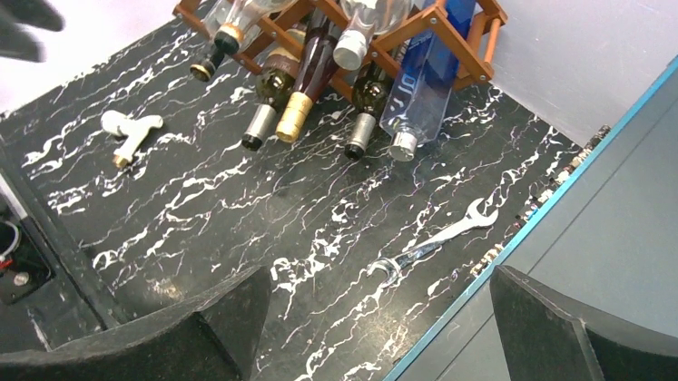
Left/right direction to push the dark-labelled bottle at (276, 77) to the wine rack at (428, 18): right.
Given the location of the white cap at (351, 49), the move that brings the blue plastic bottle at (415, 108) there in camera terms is 7 cm left, 5 cm up and 6 cm back.
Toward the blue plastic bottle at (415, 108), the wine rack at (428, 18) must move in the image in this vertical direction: down.
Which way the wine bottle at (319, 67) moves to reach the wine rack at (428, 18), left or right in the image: right.
